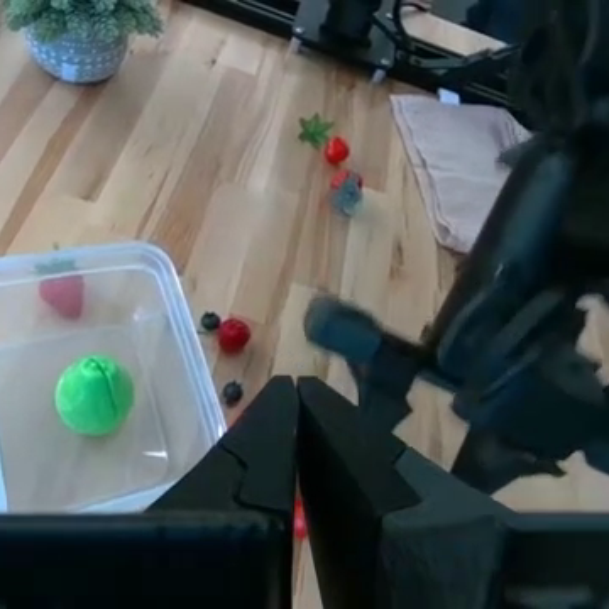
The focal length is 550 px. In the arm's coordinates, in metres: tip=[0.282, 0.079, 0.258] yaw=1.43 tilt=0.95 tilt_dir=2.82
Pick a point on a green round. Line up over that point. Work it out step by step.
Green round: pixel (95, 393)
Where the gripper would land: (167, 583)
Gap right in the image ≈ -0.058 m
Gap up in the image ≈ 0.105 m
Image right, in the arm's axes = (cos(yaw), sin(yaw)) = (cos(1.43), sin(1.43)) = (0.140, 0.990)
Image up, in the arm's axes = (-sin(yaw), cos(yaw)) = (-0.990, 0.140)
Move = gap right × image right + gap up × image up = -0.058 × (0.140, 0.990) + 0.105 × (-0.990, 0.140) = (-0.112, -0.043) m
Goal = tip + move = (0.282, 0.079) + (-0.112, -0.043) = (0.170, 0.036) m
Length of the move = √((-0.112)² + (-0.043)²) = 0.120 m
Lined up already (within 0.02 m)? 0.120 ≥ 0.02, so no
